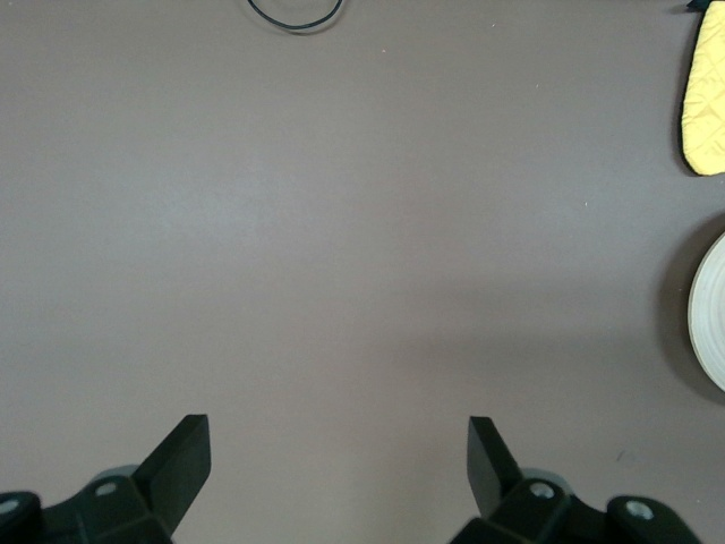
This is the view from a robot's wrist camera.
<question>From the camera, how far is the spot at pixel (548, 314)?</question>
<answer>0.637 metres, roughly.</answer>
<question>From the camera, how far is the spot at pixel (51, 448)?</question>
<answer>0.651 metres, roughly.</answer>
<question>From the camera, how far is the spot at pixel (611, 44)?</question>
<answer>0.610 metres, roughly.</answer>
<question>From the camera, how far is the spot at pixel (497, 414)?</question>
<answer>0.647 metres, roughly.</answer>
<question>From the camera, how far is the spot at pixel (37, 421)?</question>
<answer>0.648 metres, roughly.</answer>
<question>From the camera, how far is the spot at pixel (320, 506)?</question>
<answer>0.657 metres, roughly.</answer>
